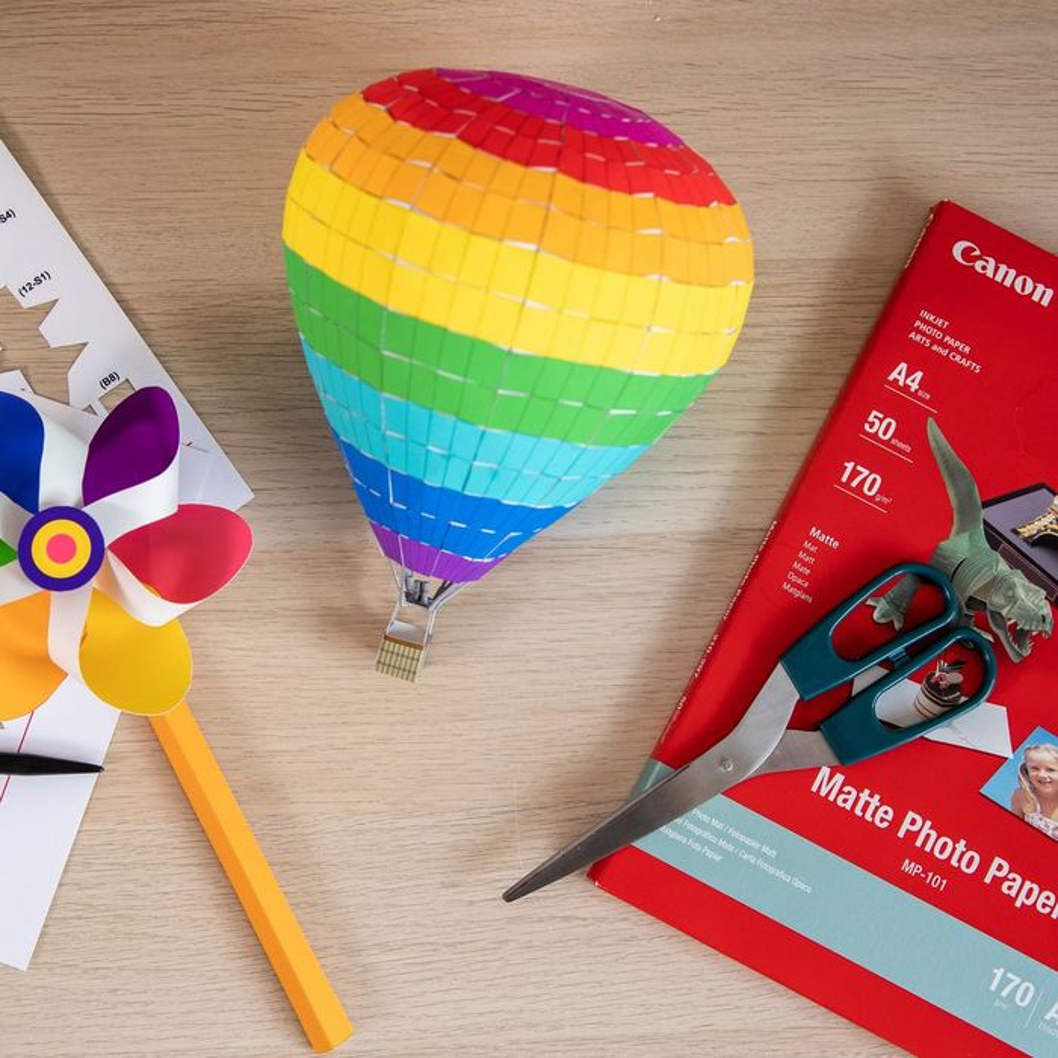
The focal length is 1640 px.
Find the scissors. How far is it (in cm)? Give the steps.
Location: (776, 712)
Edge pixels: (504, 898), (962, 617)
Span in the image = √((962 − 504)² + (898 − 617)²) = 537 px
Real span ≈ 21.2 cm
Depth = focal length × real span ÷ span in the image = 1640 × 21.2 ÷ 537 = 64.7 cm
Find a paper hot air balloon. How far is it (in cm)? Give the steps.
Location: (501, 310)
Edge pixels: (405, 677), (559, 88)
Span in the image = √((559 − 405)² + (677 − 88)²) = 609 px
Real span ≈ 20.2 cm
Depth = focal length × real span ÷ span in the image = 1640 × 20.2 ÷ 609 = 54.4 cm
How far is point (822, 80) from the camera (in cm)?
69.7
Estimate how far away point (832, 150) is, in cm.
69.6
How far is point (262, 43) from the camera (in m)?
0.686
